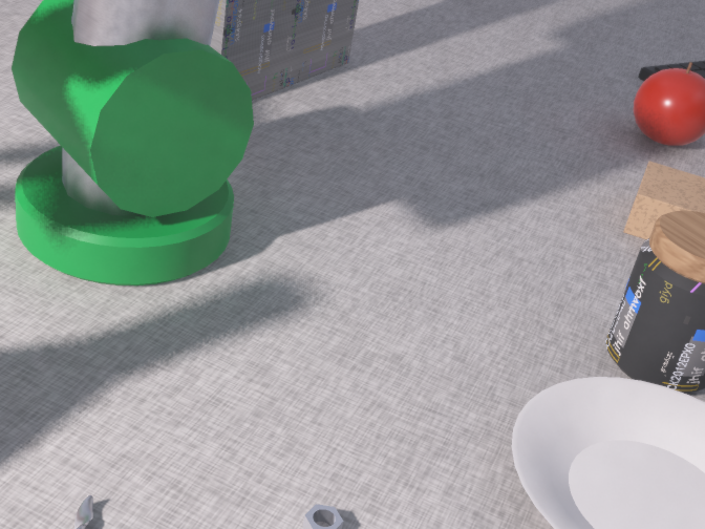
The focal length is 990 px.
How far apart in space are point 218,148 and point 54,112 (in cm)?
9.8

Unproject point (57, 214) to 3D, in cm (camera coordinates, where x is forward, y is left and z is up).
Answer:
(59.8, 18.0, 3.0)

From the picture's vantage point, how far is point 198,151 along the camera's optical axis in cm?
58.9

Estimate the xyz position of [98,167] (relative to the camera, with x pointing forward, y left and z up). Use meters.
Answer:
(0.551, 0.143, 0.055)

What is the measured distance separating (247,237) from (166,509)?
25.1 centimetres

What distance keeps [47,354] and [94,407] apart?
51 millimetres

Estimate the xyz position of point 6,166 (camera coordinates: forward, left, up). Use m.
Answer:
(0.704, 0.249, 0.071)

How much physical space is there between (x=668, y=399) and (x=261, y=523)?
0.823ft

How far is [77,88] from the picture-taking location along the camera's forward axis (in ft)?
1.809

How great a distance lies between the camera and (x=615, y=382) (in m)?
0.573

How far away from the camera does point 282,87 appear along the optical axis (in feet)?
2.934

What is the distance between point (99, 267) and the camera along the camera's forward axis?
0.594 metres

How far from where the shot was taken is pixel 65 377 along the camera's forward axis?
1.739ft

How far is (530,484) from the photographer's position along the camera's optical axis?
49.2 centimetres

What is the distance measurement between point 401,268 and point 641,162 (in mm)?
321

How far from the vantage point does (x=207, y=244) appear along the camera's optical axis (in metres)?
0.622

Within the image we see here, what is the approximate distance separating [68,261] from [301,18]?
372 millimetres

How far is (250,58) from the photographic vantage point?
83.4cm
